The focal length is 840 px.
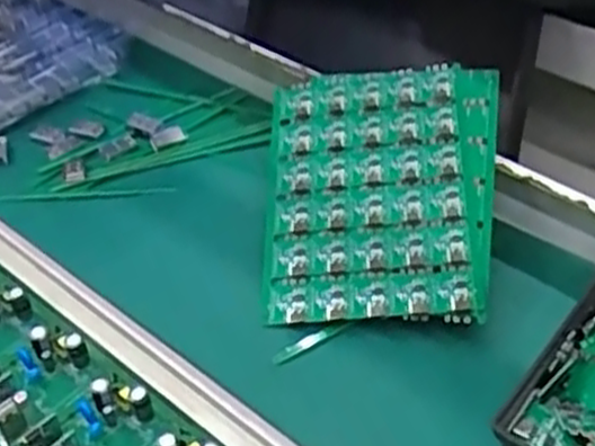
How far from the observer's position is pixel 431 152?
485mm

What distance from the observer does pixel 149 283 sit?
523 mm

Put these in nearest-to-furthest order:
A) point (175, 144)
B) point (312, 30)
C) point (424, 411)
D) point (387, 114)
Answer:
point (424, 411)
point (387, 114)
point (175, 144)
point (312, 30)

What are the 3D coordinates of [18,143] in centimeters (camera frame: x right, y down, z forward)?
(-20.4, -5.8, 61.2)

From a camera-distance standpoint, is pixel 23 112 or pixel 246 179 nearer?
pixel 246 179

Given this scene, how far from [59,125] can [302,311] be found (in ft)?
0.974

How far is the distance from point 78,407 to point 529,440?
8.60 inches

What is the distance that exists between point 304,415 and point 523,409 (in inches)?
4.84

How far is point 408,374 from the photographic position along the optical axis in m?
0.445

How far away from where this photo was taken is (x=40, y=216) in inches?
21.77

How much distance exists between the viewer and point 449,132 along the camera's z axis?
488mm

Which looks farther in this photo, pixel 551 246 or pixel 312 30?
pixel 312 30

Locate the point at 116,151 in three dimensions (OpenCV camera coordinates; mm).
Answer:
(-126, -50, 586)

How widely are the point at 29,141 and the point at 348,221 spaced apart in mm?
272

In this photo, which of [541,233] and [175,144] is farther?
[175,144]

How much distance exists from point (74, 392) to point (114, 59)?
1.028 feet

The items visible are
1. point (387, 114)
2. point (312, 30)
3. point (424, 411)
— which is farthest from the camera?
point (312, 30)

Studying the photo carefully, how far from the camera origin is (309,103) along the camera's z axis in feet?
1.755

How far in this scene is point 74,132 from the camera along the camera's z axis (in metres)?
0.608

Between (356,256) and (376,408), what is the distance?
82 millimetres

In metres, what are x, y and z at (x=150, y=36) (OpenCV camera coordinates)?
(-0.114, -0.144, 0.650)

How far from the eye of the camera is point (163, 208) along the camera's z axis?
0.535 m

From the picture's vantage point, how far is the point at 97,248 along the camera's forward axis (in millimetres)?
537
